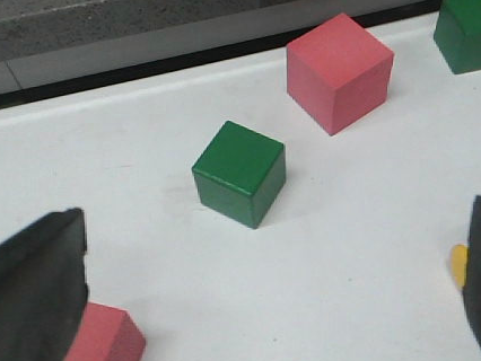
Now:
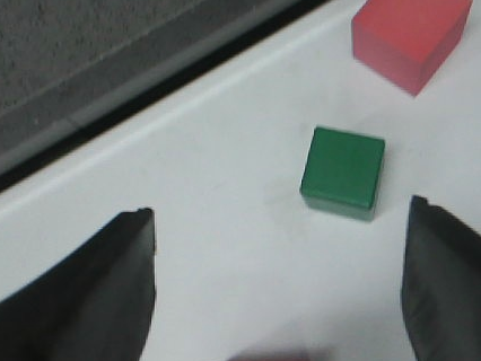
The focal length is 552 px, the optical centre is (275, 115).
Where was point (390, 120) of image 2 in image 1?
[301, 149]
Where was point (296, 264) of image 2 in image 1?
[169, 252]
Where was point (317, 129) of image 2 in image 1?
[227, 122]
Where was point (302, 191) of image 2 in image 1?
[193, 170]
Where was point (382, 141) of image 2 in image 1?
[281, 144]
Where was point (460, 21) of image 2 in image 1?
[380, 69]
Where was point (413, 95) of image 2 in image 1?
[330, 134]
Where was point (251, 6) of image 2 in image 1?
[205, 15]
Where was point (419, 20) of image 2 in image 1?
[343, 57]
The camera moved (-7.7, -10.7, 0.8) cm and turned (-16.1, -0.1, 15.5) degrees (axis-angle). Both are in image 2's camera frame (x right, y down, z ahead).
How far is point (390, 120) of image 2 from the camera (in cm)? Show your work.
Same point in image 1: (301, 149)
Lens distortion: small
Without the rotation = (301, 149) rotated by (16.1, 0.1, -15.5) degrees = (290, -15)
Shift in y = -15 - 120 = -135 px
Pixels from centre = -15 - 115 = -130 px
Depth = (focal length · move down - pixels from centre · move ahead) / shift = (552 · (-10.7) - (-130) · 0.8) / (-135) = (-5906.4 - (-104)) / (-135) = -5802.4 / (-135) = 43.0 cm
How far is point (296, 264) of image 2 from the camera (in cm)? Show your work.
Same point in image 1: (169, 252)
Lens distortion: small
Without the rotation = (169, 252) rotated by (16.1, 0.1, -15.5) degrees = (192, 118)
Shift in y = 118 - 264 = -146 px
Pixels from centre = 118 - 115 = 3 px
Depth = (focal length · move down - pixels from centre · move ahead) / shift = (552 · (-10.7) - 3 · 0.8) / (-146) = (-5906.4 - 2.4) / (-146) = -5908.8 / (-146) = 40.5 cm
